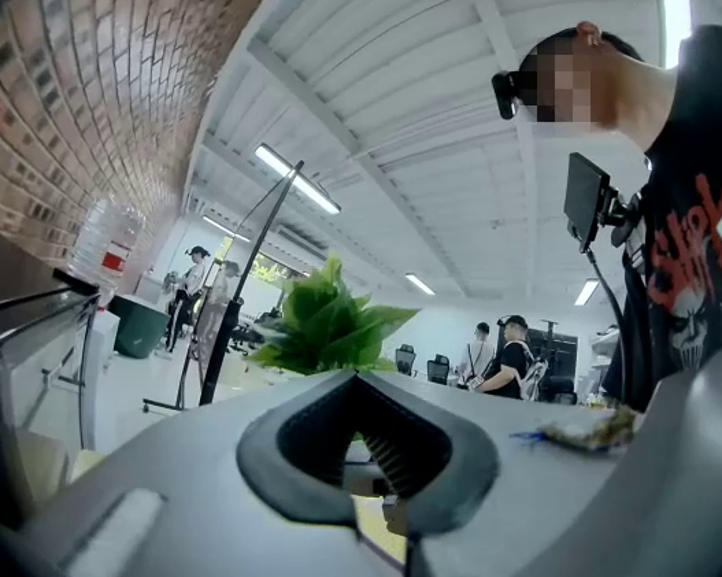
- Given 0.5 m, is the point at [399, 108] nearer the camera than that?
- no
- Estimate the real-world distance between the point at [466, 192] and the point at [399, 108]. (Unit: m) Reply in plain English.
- Around 1.20 m, point to point.
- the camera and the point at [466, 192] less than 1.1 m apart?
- no
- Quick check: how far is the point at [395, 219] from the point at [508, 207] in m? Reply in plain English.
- I get 1.60 m.
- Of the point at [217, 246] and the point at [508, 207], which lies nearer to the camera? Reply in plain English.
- The nearer one is the point at [508, 207].
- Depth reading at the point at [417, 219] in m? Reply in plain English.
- It's roughly 2.73 m from the lens.
